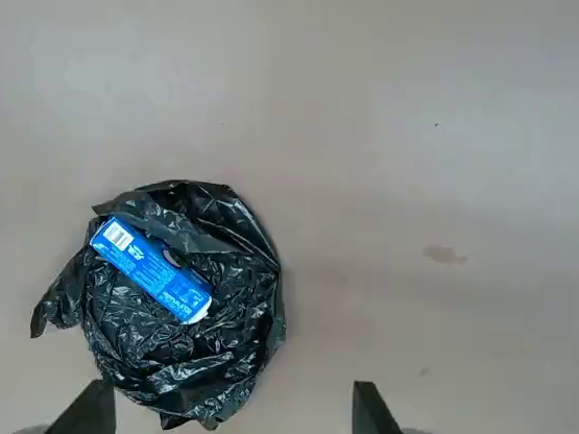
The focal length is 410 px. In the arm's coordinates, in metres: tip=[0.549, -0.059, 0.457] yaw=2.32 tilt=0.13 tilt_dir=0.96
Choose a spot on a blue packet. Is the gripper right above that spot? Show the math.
Blue packet: at (141, 258)
Spot straight below the gripper: (248, 215)
Error right in the picture ≈ -0.146 m
Error up in the picture ≈ -0.053 m
Picture right, in the arm's axes = (cos(yaw), sin(yaw)) = (cos(2.32), sin(2.32)) = (-0.681, 0.732)
Picture up, in the arm's axes = (-sin(yaw), cos(yaw)) = (-0.732, -0.681)
Move = error right × picture right + error up × picture up = -0.146 × (-0.681, 0.732) + (-0.053) × (-0.732, -0.681) = (0.138, -0.071) m
Target = tip + move = (0.549, -0.059) + (0.138, -0.071) = (0.687, -0.130) m
Distance to move = √(0.138² + (-0.071)²) = 0.155 m
Lined up (within 0.02 m)? 0.155 ≥ 0.02, so no
